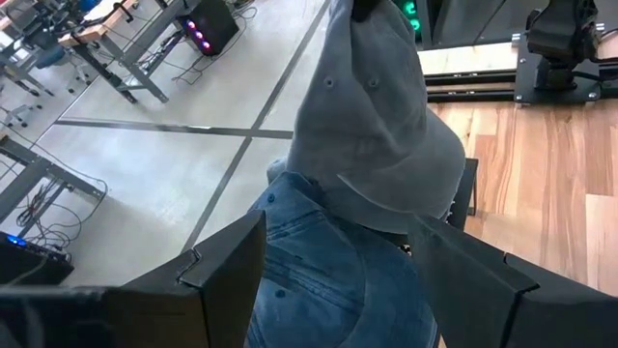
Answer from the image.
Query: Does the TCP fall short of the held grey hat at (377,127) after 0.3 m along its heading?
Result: no
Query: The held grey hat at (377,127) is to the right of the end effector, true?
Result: yes
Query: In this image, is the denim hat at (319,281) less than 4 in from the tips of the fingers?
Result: no
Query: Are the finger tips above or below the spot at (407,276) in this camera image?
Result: above
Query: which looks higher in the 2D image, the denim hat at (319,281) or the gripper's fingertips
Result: the gripper's fingertips
